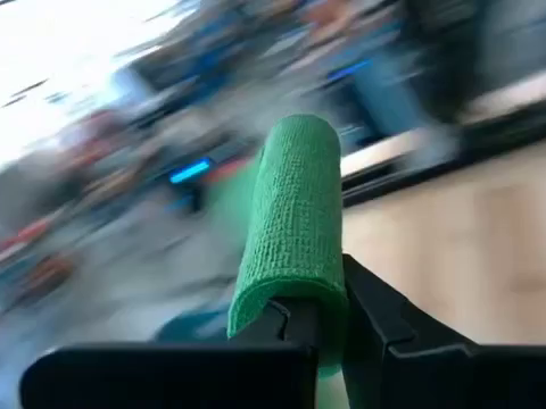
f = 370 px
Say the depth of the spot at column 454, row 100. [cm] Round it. It's 51 cm away.
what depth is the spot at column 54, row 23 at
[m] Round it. Depth: 2.80 m.
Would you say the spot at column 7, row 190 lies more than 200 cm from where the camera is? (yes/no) Yes
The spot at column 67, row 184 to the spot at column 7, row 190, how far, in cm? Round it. Roughly 47 cm in a straight line.
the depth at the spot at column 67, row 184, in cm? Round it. 308 cm.
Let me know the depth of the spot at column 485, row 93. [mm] Depth: 508 mm.
